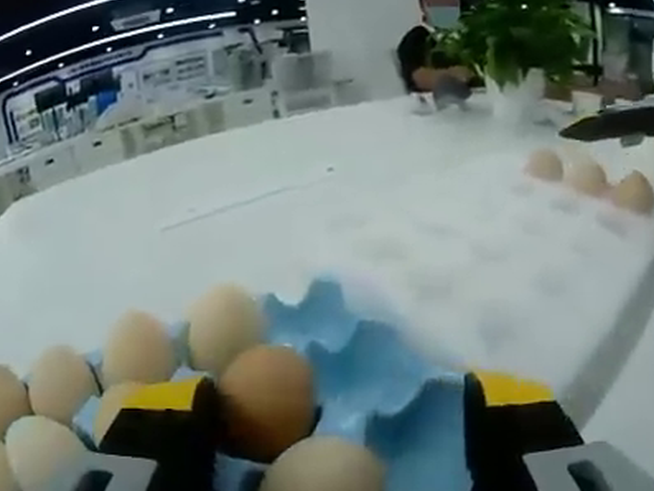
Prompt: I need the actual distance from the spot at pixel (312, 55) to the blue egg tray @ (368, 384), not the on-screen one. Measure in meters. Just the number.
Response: 3.05

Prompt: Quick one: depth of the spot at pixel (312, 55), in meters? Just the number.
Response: 2.68

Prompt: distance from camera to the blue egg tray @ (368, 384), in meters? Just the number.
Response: 0.14

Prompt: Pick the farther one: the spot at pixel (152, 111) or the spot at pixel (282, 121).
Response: spot at pixel (152, 111)

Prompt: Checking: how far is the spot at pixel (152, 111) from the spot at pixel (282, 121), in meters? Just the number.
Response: 2.08

